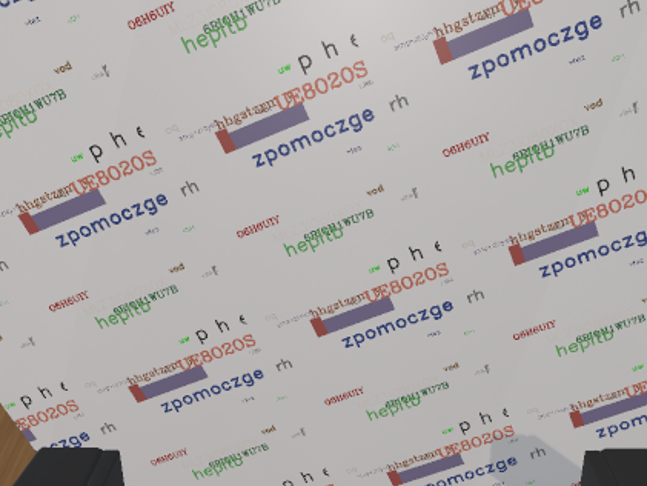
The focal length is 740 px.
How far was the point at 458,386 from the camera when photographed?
19.9 cm

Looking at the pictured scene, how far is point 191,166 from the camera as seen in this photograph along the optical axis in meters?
0.177

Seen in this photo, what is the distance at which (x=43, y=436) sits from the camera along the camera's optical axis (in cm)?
21.1

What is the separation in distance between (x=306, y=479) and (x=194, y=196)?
89 mm

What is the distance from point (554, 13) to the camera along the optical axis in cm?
15.9

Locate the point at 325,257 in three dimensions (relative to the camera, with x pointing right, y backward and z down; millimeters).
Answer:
(0, -185, 4)

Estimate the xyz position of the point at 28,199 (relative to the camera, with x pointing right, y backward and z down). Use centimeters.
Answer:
(-7.1, -18.2, -1.1)

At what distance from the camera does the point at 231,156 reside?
6.92 inches

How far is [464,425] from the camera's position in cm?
20.4

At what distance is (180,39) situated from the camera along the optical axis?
6.52 inches

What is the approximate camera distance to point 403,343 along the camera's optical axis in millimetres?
194

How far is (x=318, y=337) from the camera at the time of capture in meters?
0.194

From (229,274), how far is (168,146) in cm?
3.5

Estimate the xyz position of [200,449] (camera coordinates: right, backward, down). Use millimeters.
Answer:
(-34, -211, 58)

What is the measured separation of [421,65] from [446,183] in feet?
0.094
